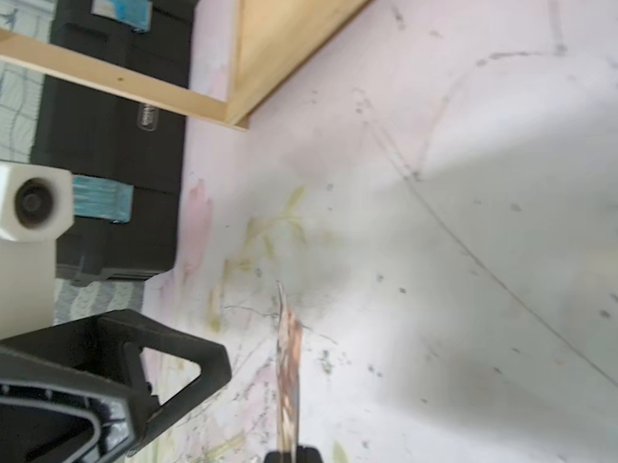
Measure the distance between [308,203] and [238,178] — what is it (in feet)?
0.440

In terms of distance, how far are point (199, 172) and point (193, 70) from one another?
0.582 ft

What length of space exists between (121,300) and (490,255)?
68.4 cm

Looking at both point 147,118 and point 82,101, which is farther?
point 147,118

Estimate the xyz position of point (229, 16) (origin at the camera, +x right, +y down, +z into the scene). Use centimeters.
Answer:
(-9.5, -23.6, 48.0)

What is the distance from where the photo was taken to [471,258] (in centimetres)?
17.1

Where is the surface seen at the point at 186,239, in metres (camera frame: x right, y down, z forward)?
(-0.157, 0.008, 0.513)

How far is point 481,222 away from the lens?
0.170 metres

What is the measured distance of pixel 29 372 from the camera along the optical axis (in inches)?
5.27

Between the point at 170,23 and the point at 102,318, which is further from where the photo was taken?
the point at 170,23

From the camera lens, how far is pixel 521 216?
0.513 feet

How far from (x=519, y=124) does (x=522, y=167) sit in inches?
0.64

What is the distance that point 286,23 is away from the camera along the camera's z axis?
0.300 m

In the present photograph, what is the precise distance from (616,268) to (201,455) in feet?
1.208

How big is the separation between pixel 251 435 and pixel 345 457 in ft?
0.371

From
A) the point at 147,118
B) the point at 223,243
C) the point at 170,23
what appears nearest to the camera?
the point at 223,243

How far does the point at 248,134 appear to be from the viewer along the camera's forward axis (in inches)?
15.14

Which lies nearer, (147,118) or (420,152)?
(420,152)

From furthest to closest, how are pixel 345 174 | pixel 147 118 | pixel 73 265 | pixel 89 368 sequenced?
pixel 147 118 > pixel 73 265 > pixel 345 174 > pixel 89 368

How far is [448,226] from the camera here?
0.600ft

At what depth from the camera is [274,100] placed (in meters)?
0.346

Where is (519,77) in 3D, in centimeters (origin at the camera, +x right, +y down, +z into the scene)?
(8.1, -5.6, 16.5)

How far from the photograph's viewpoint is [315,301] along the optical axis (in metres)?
0.259
